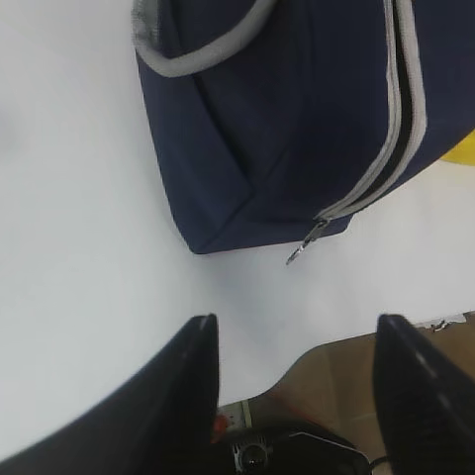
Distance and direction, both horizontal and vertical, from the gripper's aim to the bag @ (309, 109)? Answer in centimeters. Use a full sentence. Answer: Depth aside, aligning with the bag @ (309, 109) needs a move of 0.6 centimeters right and 4.2 centimeters up.
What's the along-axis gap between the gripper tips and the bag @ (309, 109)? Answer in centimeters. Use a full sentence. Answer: For the fingertips to be even with the bag @ (309, 109), the arm must advance 11.8 centimeters.
